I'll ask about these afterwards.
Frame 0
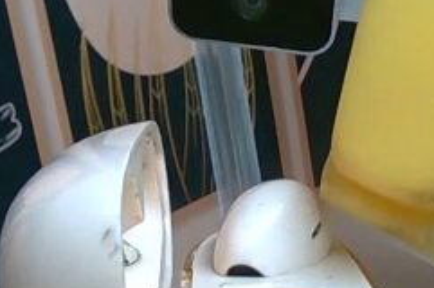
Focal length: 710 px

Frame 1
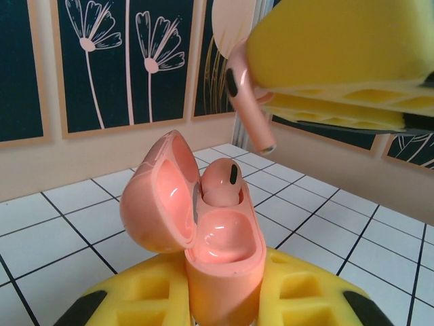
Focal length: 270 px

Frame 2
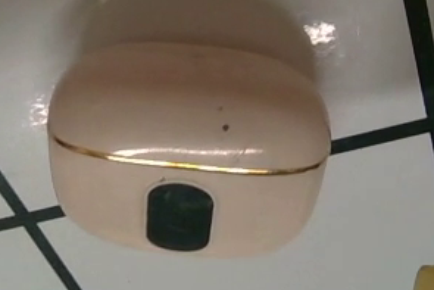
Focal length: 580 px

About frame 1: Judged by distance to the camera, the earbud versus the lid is farther.
